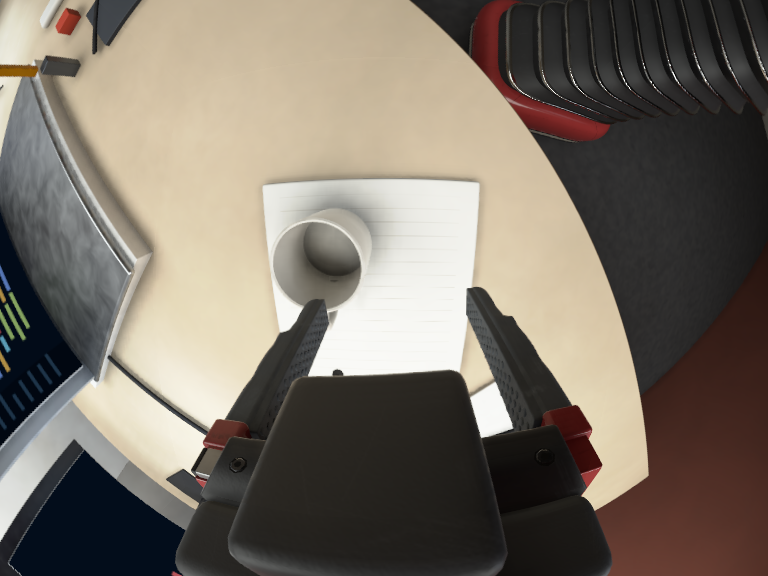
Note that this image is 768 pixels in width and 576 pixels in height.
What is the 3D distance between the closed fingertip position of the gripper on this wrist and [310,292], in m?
0.16

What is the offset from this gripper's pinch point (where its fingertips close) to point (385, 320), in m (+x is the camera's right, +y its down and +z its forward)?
(-0.005, 0.032, 0.213)

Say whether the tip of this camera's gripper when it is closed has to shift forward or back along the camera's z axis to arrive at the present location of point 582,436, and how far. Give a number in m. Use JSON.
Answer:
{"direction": "back", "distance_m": 0.109}

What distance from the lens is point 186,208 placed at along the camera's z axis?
340 mm

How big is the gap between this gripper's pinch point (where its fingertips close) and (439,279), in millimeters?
200

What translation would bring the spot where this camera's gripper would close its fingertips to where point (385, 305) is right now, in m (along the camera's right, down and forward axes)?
(-0.005, 0.012, 0.205)

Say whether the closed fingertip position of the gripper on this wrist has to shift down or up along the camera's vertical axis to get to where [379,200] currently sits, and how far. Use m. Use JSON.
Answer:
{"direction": "up", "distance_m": 0.110}

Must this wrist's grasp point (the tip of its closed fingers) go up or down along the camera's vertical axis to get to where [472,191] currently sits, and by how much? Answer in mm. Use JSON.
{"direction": "up", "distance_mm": 122}

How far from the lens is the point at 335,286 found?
324 millimetres

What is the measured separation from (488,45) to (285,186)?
79.8 centimetres

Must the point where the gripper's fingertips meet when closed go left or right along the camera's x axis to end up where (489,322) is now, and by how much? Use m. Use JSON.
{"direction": "right", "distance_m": 0.040}

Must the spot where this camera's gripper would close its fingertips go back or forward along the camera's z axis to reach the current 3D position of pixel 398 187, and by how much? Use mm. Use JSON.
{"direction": "forward", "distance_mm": 150}

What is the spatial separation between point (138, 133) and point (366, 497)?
528 millimetres

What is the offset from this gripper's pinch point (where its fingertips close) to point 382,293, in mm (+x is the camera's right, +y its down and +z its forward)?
(-9, -4, 199)

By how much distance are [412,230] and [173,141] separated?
359 millimetres

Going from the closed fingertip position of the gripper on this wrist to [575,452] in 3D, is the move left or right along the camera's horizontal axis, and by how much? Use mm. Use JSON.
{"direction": "right", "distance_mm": 42}

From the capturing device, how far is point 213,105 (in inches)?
11.27

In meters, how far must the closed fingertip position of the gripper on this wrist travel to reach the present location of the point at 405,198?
0.19

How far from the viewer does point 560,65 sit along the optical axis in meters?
0.51

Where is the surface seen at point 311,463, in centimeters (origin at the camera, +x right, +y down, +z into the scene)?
(-0.9, 2.3, 3.2)
